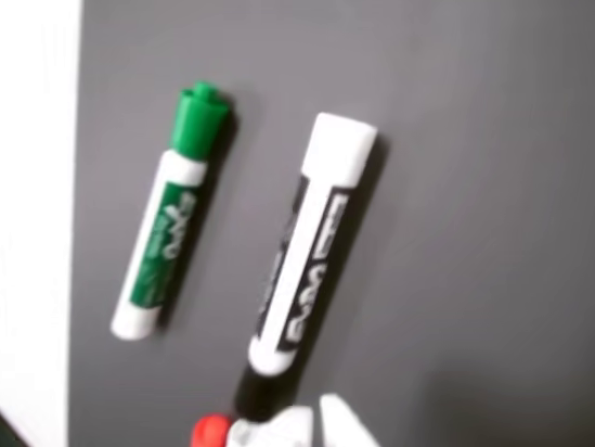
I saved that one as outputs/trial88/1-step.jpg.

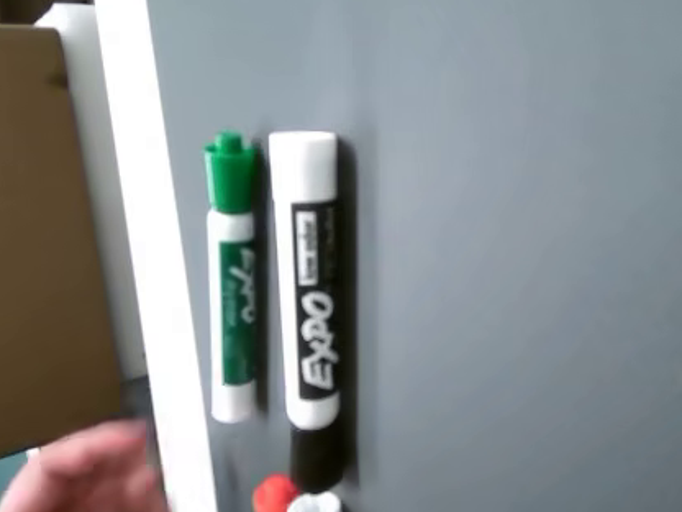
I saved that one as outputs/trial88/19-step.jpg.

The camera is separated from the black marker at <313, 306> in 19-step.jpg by 17.1cm.
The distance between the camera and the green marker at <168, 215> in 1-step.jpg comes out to 15.7cm.
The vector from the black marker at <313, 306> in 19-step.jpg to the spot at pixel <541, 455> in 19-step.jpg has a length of 7.8cm.
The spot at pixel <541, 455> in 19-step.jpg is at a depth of 12.0cm.
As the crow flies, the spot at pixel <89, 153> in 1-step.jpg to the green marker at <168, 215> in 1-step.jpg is 8.6cm.
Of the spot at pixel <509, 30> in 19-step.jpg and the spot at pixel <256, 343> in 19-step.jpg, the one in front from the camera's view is the spot at pixel <509, 30> in 19-step.jpg.
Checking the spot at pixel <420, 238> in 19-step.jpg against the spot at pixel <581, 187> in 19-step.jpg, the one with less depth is the spot at pixel <581, 187> in 19-step.jpg.
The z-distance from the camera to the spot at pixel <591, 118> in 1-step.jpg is 9.5cm.
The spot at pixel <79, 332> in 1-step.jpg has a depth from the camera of 23.9cm.
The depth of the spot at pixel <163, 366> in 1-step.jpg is 19.9cm.
